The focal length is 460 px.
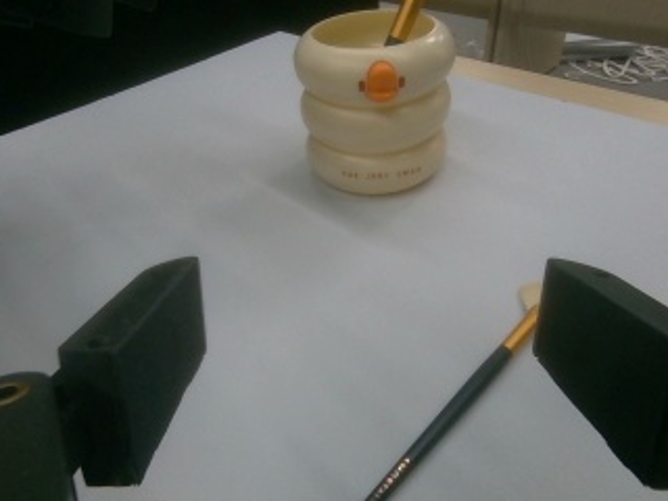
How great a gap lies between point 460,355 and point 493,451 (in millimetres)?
47

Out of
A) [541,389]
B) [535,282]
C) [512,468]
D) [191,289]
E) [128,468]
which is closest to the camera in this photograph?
[128,468]

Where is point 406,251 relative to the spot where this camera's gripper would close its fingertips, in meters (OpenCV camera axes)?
(0.036, -0.006, 0.163)

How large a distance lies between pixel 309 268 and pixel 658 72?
91.38 inches

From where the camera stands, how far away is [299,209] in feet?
1.03

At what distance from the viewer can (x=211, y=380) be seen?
0.22 metres

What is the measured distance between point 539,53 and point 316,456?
2071 mm

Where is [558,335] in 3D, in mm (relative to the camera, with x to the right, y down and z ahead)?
(44, 17, 90)

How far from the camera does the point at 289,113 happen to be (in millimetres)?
427

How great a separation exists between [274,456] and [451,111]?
0.33 meters

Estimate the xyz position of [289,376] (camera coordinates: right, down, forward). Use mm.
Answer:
(-22, 60, 217)

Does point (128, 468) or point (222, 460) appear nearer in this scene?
point (128, 468)

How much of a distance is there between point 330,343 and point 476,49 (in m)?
2.08

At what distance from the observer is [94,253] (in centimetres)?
29.7

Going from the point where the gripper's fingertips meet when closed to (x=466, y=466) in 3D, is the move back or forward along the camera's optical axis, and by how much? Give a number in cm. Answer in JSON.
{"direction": "forward", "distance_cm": 6.7}

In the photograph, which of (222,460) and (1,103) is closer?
(222,460)

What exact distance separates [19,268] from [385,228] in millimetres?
240

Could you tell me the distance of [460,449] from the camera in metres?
0.18

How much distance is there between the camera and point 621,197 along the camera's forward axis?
0.30 metres

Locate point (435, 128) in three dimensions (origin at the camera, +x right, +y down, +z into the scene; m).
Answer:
(0.066, -0.080, 0.297)

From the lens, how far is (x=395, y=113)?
0.907 feet

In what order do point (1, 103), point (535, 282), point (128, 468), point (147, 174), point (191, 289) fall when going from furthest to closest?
1. point (1, 103)
2. point (147, 174)
3. point (535, 282)
4. point (191, 289)
5. point (128, 468)

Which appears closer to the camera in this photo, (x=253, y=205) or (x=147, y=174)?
(x=253, y=205)

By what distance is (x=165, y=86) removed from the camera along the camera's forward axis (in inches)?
19.83

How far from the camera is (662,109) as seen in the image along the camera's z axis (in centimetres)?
42.7

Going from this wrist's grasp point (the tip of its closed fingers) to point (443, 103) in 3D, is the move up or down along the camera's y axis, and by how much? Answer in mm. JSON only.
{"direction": "up", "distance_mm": 101}

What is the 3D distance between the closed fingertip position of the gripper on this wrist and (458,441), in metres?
0.11
